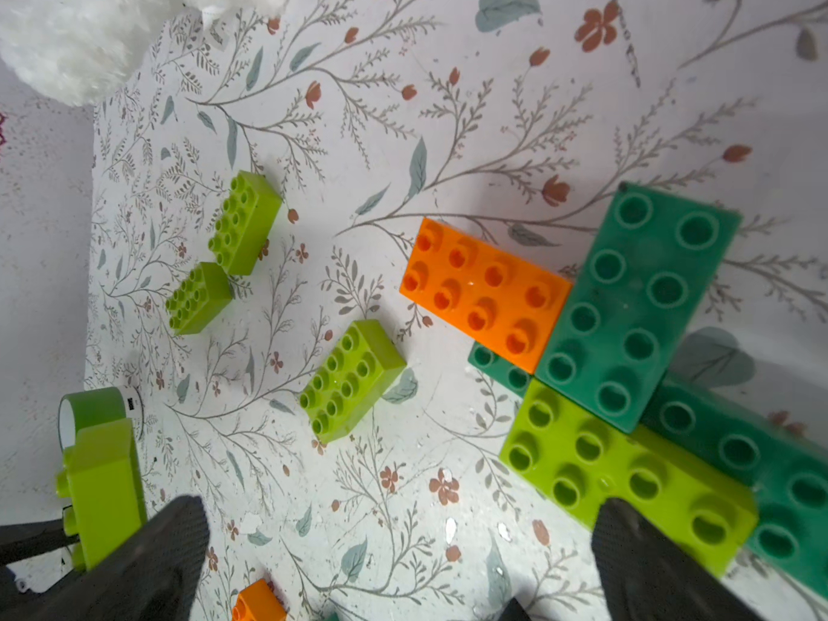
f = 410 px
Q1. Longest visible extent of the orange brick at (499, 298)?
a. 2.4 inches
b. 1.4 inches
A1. a

